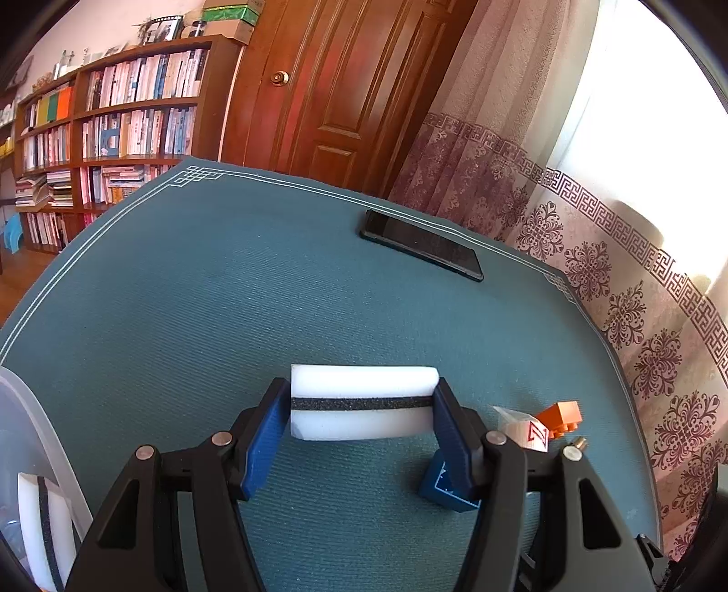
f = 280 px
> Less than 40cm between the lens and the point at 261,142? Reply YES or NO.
NO
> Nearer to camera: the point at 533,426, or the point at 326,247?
point at 533,426
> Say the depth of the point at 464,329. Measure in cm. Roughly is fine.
25
